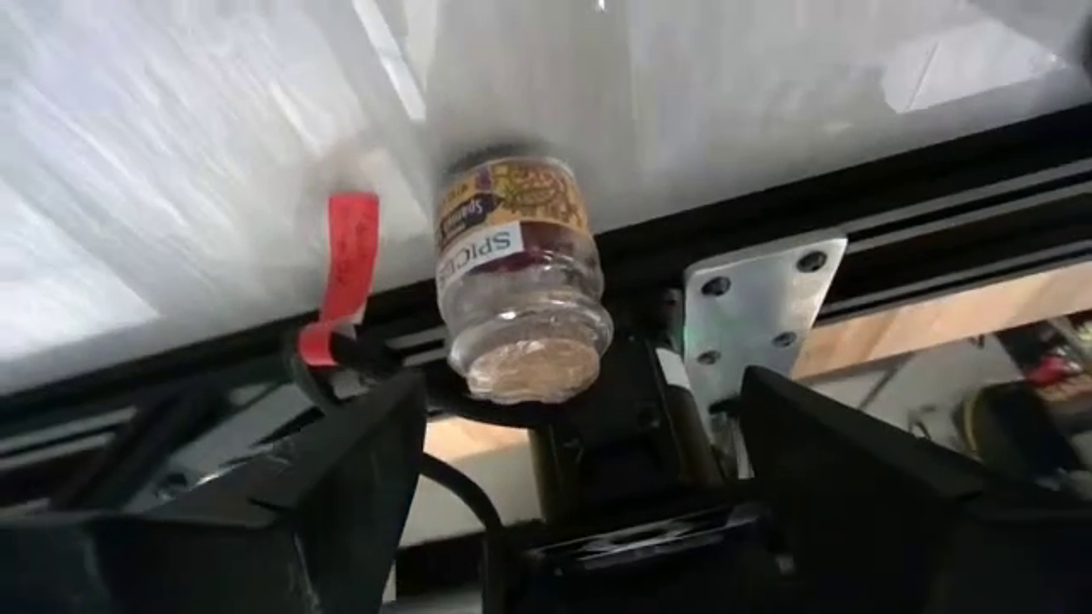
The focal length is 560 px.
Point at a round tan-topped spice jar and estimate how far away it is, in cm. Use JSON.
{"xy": [519, 280], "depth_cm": 12.2}
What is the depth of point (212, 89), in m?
0.116
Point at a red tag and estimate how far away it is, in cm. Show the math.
Location: (342, 272)
Edges: (323, 366), (360, 193)
Size in pixels = √((360 − 323)² + (366 − 193)²) = 177 px
Actual size ≈ 4.6 cm
Depth = focal length × actual size ÷ size in pixels = 560 × 4.6 ÷ 177 = 14.6 cm
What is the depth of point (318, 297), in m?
0.181
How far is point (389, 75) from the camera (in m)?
0.121
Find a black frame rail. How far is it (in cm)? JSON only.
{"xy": [819, 188], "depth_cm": 17.3}
